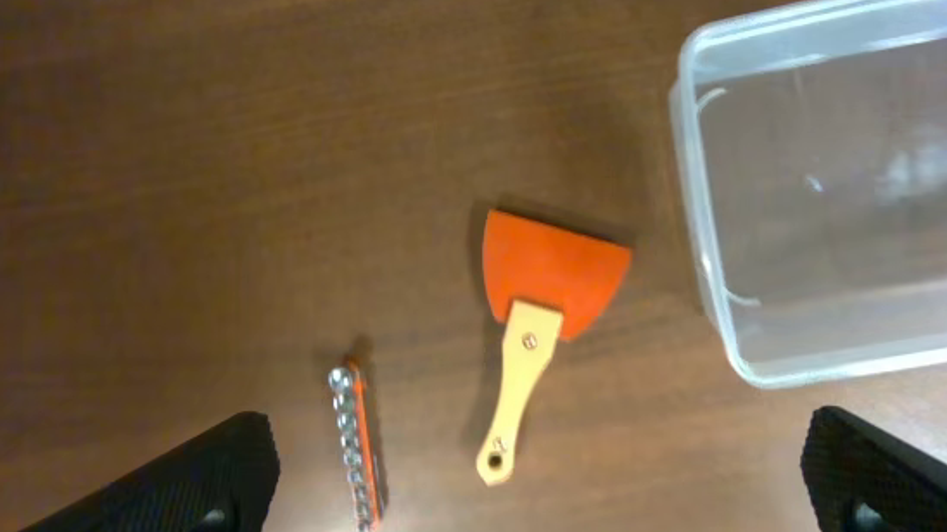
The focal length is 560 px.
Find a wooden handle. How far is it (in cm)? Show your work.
Location: (533, 327)
Edges: (490, 485), (538, 306)
Size in pixels = sqrt((538 - 490)^2 + (485 - 306)^2) = 185 px
Physical size ≈ 12.9 cm
Distance from the camera = focal length * physical size / size in pixels = 560 * 12.9 / 185 = 39.0 cm
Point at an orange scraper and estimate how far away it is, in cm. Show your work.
Location: (555, 272)
Edges: (489, 484), (561, 230)
Size in pixels = sqrt((561 - 489)^2 + (484 - 230)^2) = 264 px
Physical size ≈ 18.1 cm
Distance from the camera = focal length * physical size / size in pixels = 560 * 18.1 / 264 = 38.4 cm
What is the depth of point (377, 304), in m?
0.395
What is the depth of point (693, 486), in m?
0.395
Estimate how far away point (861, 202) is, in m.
0.374
